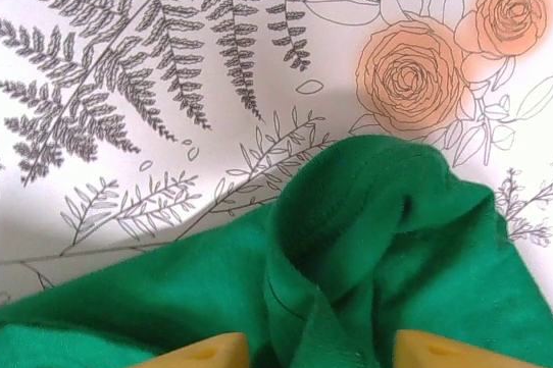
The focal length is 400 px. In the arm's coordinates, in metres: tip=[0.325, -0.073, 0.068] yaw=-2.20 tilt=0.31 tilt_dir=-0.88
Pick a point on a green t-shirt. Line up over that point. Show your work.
Green t-shirt: pixel (376, 244)
Going straight down, the gripper lands at: (322, 349)
Gap right in the picture: about 0.017 m
Gap up in the picture: about 0.020 m
Picture right, in the arm's axes = (cos(yaw), sin(yaw)) = (cos(-2.20), sin(-2.20)) = (-0.589, -0.808)
Picture up, in the arm's axes = (-sin(yaw), cos(yaw)) = (0.808, -0.589)
Move = gap right * picture right + gap up * picture up = 0.017 * (-0.589, -0.808) + 0.020 * (0.808, -0.589) = (0.006, -0.026) m
New position = tip + move = (0.325, -0.073) + (0.006, -0.026) = (0.331, -0.099) m
Length of the move = sqrt(0.006^2 + (-0.026)^2) = 0.027 m
Already lined up (within 0.02 m)? 0.027 >= 0.02, so no
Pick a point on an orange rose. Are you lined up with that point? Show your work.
Orange rose: pixel (410, 82)
Going straight down, the gripper lands at: (322, 349)
Gap right in the picture: about 0.038 m
Gap up in the picture: about 0.068 m
Picture right, in the arm's axes = (cos(yaw), sin(yaw)) = (cos(-2.20), sin(-2.20)) = (-0.589, -0.808)
Picture up, in the arm's axes = (-sin(yaw), cos(yaw)) = (0.808, -0.589)
Move = gap right * picture right + gap up * picture up = 0.038 * (-0.589, -0.808) + 0.068 * (0.808, -0.589) = (0.033, -0.071) m
New position = tip + move = (0.325, -0.073) + (0.033, -0.071) = (0.358, -0.144) m
Length of the move = sqrt(0.033^2 + (-0.071)^2) = 0.078 m
Lined up (within 0.02 m)? 0.078 >= 0.02, so no
